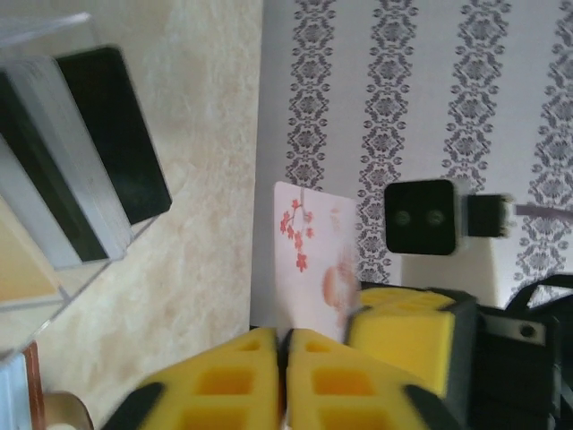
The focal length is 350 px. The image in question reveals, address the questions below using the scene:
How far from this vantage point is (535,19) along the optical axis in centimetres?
53.0

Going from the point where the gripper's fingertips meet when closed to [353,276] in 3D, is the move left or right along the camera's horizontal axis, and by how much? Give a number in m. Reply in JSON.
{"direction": "right", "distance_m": 0.025}

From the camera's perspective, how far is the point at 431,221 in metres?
0.187

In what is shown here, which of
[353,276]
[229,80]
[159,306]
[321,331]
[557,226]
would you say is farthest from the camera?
[557,226]

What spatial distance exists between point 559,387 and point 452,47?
56.2 centimetres

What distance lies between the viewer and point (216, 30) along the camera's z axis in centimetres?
39.4

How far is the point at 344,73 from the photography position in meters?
0.602

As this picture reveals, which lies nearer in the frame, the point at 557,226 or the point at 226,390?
the point at 226,390

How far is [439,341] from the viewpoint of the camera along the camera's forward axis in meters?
0.120

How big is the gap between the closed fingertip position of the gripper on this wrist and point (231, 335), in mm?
478

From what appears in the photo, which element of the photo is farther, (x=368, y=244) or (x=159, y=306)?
(x=368, y=244)

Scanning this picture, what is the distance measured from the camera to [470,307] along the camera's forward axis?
5.71 inches

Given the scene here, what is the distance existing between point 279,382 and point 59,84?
0.414 ft

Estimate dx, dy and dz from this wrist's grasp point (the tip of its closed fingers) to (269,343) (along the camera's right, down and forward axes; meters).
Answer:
(-0.003, -0.006, -0.014)

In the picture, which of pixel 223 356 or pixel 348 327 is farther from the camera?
pixel 348 327

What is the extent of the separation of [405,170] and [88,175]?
0.548 m

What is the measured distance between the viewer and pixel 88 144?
0.458ft

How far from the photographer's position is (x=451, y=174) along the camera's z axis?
585 millimetres

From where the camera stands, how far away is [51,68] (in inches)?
4.73

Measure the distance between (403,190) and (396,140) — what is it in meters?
0.437

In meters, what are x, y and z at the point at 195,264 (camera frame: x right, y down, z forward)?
(-0.096, 0.053, 0.399)

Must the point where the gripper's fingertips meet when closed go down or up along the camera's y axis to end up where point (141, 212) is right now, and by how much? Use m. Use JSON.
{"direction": "up", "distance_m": 0.037}

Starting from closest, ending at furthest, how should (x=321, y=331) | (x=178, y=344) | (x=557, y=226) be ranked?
(x=321, y=331) < (x=178, y=344) < (x=557, y=226)

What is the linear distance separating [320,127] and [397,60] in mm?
164

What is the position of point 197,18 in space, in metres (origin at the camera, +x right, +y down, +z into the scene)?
(-0.083, -0.200, 0.350)

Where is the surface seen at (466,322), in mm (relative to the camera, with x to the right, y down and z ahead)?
(75, 42, 140)

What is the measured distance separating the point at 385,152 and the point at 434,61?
16.4 centimetres
